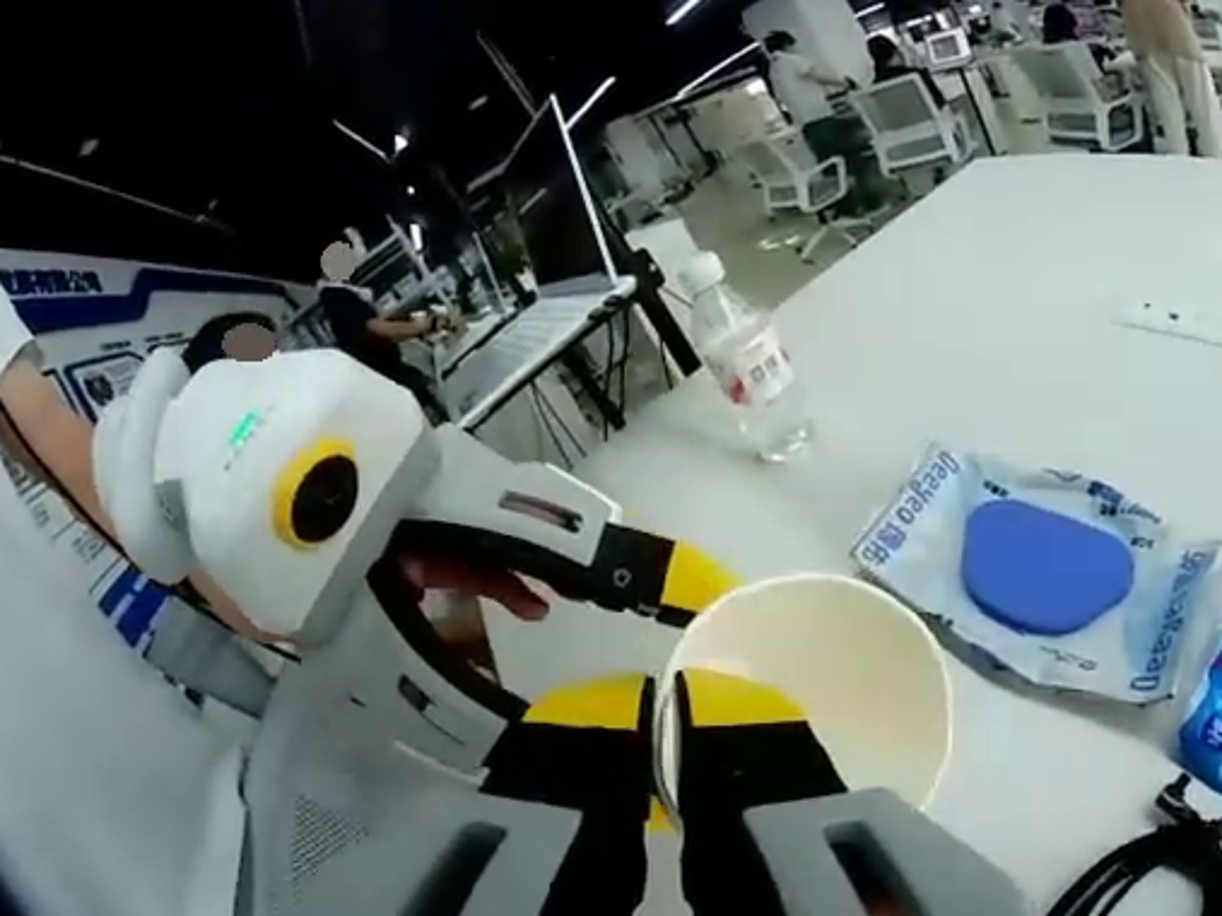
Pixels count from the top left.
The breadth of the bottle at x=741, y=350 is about 0.056 meters.
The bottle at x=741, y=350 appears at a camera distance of 0.355 meters.
